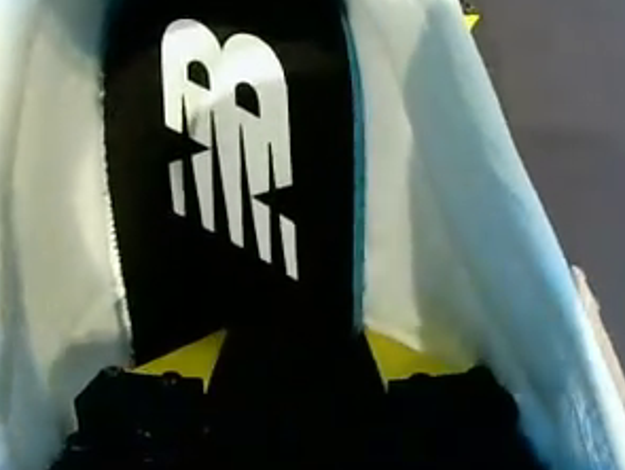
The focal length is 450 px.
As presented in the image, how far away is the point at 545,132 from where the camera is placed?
139mm

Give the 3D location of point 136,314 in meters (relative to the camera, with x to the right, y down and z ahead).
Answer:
(-0.044, 0.021, 0.106)

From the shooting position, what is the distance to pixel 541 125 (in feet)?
0.455

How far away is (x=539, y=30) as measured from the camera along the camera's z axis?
0.443 ft

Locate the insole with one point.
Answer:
(234, 181)

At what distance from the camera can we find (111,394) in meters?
0.075

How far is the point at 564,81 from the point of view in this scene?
0.137 metres

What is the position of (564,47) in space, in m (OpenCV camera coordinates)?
(0.095, -0.066, 0.136)

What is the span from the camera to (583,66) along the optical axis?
0.449ft

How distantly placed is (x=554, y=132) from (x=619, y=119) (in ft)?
0.114

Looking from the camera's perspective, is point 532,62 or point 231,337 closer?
point 231,337

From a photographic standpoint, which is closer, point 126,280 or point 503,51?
point 126,280

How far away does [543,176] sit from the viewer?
0.461ft

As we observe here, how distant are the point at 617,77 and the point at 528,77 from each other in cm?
4.5

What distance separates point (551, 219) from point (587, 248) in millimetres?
21

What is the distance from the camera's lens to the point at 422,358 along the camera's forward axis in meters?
0.096

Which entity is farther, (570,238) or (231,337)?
(570,238)

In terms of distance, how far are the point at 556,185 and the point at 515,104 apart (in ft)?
0.106
